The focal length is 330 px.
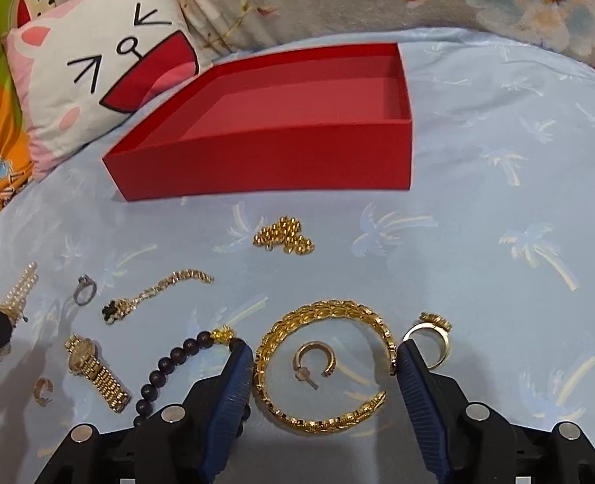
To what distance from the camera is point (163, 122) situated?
31.0cm

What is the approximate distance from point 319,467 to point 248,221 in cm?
15.1

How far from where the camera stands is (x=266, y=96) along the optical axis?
1.231ft

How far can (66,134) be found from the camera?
1.356 ft

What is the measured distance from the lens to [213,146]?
0.209 meters

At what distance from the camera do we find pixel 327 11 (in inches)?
17.43

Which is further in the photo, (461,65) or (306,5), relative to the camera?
(306,5)

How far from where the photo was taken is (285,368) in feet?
0.440

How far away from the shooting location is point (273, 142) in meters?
0.198

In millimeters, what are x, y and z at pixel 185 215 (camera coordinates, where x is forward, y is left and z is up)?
(231, 82, 21)

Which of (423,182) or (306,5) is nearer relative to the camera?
(423,182)

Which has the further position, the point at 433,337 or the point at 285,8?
the point at 285,8

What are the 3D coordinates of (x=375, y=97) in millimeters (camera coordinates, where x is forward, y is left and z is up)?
(320, -81, 156)

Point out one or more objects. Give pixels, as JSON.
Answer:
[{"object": "dark bead bracelet", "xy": [170, 363]}, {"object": "small gold hoop earring", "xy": [313, 363]}, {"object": "silver ring", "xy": [84, 288]}, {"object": "gold ring", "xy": [429, 331]}, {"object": "clover chain", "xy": [155, 292]}, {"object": "thick gold chain bracelet", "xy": [271, 363]}]

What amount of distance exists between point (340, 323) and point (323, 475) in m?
0.068

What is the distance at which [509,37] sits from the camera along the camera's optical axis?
34.8cm

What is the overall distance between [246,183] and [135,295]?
0.350 feet

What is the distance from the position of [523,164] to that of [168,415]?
0.266 metres
